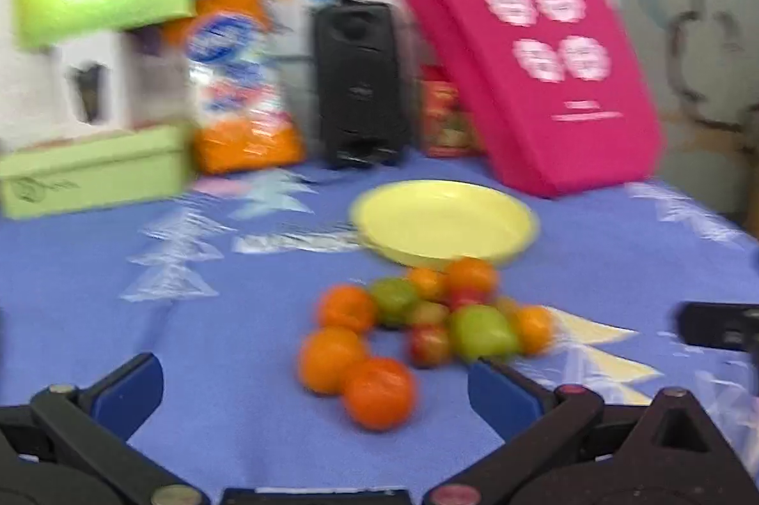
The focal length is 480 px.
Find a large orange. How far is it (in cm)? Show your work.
Location: (347, 305)
Opposite edges: (318, 302), (377, 312)
Size in pixels = √((377 - 318)² + (312 - 302)²) = 60 px
Actual size ≈ 4.2 cm
Distance from the camera = focal length · actual size / size in pixels = 480 · 4.2 / 60 = 33.6 cm
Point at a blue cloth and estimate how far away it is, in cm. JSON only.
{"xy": [237, 420], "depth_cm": 26.9}
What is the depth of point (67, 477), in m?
0.06
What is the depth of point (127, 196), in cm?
59.1
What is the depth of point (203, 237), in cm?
49.6
